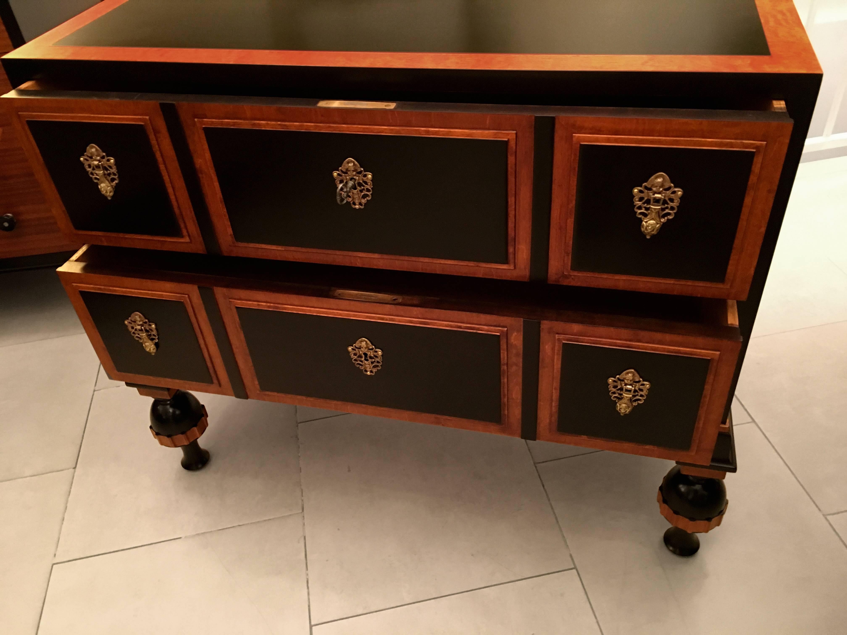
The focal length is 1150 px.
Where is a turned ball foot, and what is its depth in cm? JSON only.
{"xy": [691, 506], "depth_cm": 142.5}
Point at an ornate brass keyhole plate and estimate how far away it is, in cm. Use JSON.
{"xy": [655, 202], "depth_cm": 119.3}
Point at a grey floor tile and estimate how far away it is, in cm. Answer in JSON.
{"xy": [417, 514], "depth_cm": 161.3}
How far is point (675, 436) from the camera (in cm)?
134.6
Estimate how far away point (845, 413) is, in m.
1.70
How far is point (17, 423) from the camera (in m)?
1.84
